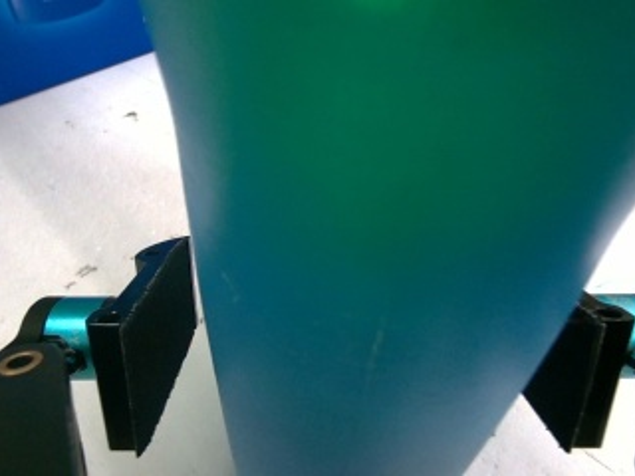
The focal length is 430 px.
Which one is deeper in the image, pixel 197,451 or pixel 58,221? Pixel 58,221.
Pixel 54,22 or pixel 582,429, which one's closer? Pixel 582,429.
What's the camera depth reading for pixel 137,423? 7.4 centimeters.
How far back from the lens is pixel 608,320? 7.4 centimeters.
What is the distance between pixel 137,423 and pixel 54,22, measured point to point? 33.5 centimeters.
